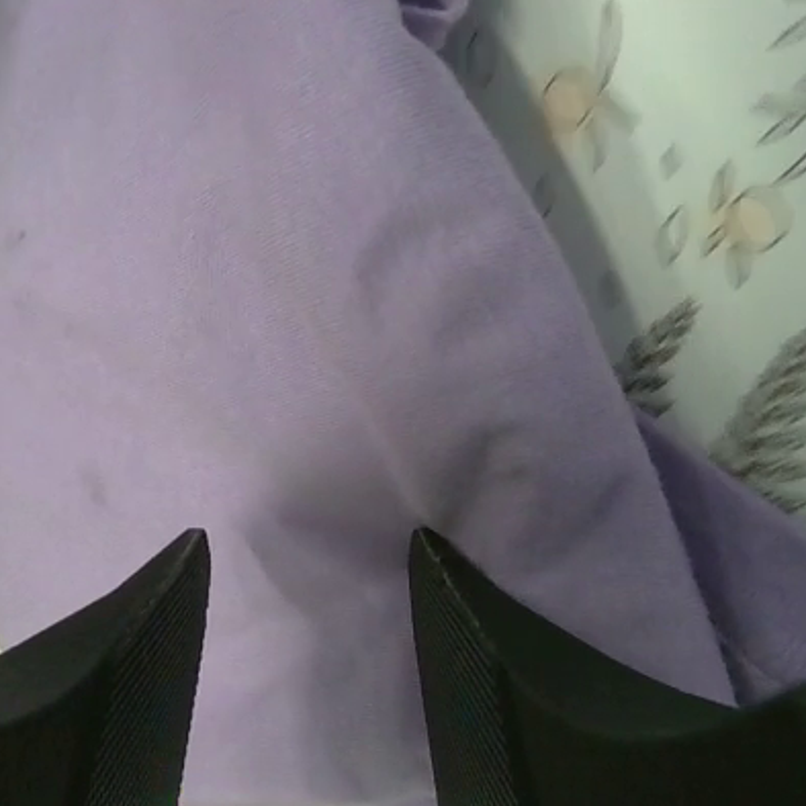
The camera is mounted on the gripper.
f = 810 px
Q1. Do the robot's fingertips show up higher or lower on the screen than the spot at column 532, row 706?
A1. higher

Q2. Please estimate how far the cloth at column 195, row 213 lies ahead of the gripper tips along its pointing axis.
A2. 5.5 centimetres

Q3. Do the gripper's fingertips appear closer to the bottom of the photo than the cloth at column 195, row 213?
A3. yes

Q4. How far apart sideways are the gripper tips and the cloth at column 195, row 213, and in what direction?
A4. left 2.3 centimetres

